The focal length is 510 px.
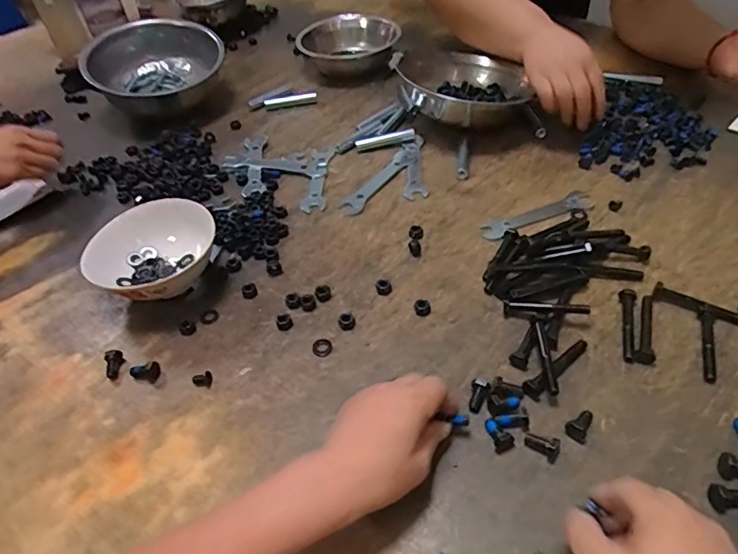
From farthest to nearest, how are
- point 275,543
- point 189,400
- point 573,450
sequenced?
point 189,400, point 573,450, point 275,543

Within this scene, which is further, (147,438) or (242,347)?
(242,347)

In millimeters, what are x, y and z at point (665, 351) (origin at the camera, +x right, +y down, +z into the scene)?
(278, 70, 481)

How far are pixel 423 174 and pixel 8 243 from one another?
1.828ft

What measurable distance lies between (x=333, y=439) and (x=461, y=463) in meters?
0.122

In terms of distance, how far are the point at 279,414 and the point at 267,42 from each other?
0.963 meters

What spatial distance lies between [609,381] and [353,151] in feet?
1.591

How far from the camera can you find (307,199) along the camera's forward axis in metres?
0.688

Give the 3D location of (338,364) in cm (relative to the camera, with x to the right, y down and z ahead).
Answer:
(-2.9, 8.4, 49.6)

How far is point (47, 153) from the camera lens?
0.710 meters

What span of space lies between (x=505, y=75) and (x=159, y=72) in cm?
64.7

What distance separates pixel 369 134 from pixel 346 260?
11.02 inches

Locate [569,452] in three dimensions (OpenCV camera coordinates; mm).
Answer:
(163, 143, 420)

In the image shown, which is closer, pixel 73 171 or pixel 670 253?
pixel 670 253

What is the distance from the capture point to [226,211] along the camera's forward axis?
0.671 m

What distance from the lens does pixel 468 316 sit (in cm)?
52.6

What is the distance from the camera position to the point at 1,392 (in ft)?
1.664

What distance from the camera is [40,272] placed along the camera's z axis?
0.622 meters

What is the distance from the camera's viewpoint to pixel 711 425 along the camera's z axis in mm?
426

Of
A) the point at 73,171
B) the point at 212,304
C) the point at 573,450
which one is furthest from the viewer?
the point at 73,171

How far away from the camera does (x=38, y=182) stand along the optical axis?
0.732 m

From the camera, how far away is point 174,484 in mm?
424

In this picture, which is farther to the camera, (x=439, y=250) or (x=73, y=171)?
(x=73, y=171)
